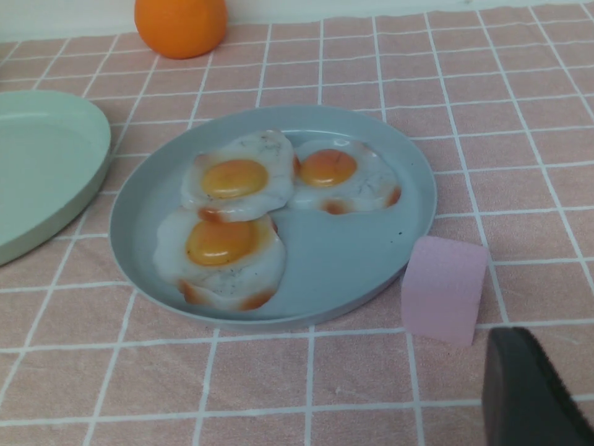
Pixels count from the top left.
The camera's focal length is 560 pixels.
The depth of the small pink block is 10 inches.
